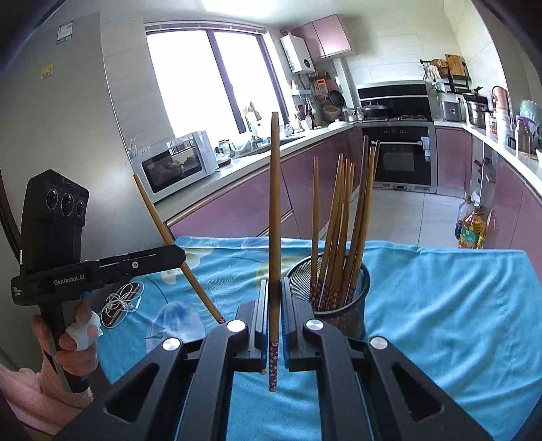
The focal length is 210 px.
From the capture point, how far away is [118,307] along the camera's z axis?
1.330ft

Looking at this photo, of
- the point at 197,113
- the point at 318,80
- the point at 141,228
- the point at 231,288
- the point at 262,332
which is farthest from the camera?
the point at 318,80

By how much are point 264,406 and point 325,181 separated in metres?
1.665

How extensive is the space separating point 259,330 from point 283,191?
121.2 cm

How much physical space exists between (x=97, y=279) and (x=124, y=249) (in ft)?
1.854

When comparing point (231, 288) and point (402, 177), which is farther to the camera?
point (402, 177)

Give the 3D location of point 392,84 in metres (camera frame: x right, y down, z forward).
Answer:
(1.438, -1.792, 1.671)

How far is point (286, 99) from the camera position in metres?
2.076

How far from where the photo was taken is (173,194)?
949 mm

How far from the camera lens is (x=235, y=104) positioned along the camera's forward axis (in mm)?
1666

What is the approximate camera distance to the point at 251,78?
1.773 metres

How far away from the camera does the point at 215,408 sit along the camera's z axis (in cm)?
4.2

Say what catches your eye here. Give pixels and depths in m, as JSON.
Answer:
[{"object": "blue flowered cloth", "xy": [440, 305], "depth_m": 0.207}, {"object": "holder", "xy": [357, 312], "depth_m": 0.182}]

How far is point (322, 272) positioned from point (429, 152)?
2.228 m

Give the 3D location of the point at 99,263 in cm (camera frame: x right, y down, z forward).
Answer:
(-11.6, 1.9, 10.3)

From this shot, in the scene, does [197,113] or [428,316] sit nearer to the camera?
[428,316]

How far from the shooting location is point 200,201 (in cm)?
85.9

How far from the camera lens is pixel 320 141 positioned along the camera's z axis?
4.956 feet
